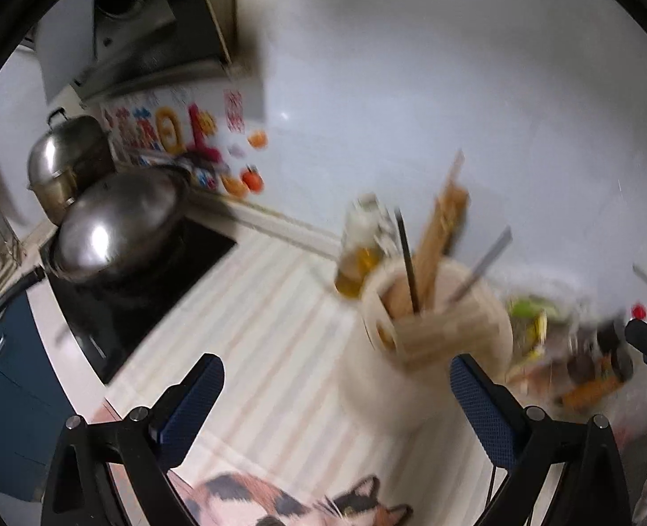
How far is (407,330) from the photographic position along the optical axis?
0.206 m

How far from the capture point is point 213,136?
482mm

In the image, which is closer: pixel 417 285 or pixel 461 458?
pixel 417 285

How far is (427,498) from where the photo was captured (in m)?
0.237

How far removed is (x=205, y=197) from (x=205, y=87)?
27.0 cm

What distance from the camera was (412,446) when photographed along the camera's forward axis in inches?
11.50

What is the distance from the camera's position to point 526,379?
308 millimetres

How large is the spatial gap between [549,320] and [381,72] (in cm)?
40.0

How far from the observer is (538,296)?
0.308 metres

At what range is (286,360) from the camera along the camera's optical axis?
0.378 meters

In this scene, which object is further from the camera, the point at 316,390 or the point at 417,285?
the point at 316,390

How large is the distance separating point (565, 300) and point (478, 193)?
209mm

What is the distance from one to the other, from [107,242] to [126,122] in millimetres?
526

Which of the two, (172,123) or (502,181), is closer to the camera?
(502,181)

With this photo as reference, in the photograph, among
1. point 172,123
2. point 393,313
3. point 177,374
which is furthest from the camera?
point 172,123

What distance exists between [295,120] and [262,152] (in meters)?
0.101

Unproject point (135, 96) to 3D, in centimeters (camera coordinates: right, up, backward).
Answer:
(-51.4, 45.5, -50.4)

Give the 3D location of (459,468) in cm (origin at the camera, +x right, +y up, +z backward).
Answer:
(18.4, -28.3, -26.2)

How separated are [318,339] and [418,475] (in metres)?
0.252

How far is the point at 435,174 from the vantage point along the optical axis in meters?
0.332

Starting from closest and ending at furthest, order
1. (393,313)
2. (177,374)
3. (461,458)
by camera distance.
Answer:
(393,313)
(461,458)
(177,374)

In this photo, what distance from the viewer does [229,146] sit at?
48.0 cm

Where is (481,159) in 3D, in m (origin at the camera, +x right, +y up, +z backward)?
(0.196, 0.133, -0.284)
